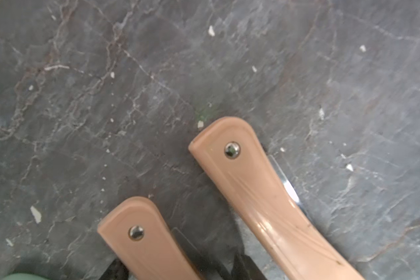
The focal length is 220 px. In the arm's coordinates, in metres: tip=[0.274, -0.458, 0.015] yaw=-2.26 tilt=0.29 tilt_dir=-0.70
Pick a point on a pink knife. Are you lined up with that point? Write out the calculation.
Pink knife: pixel (158, 267)
Where the gripper would land: (180, 273)
Gap right in the image ≈ -0.008 m
Gap up in the image ≈ 0.011 m
Image right, in the arm's axes = (cos(yaw), sin(yaw)) = (cos(-2.26), sin(-2.26)) = (-0.636, -0.772)
Image up, in the arm's axes = (-sin(yaw), cos(yaw)) = (0.772, -0.636)
Move = gap right × image right + gap up × image up = -0.008 × (-0.636, -0.772) + 0.011 × (0.772, -0.636) = (0.014, -0.001) m
Goal = tip + move = (0.274, -0.458) + (0.014, -0.001) = (0.288, -0.459) m
Length of the move = √(0.014² + (-0.001)²) = 0.014 m
Lined up (within 0.02 m)? 0.014 < 0.02, so yes
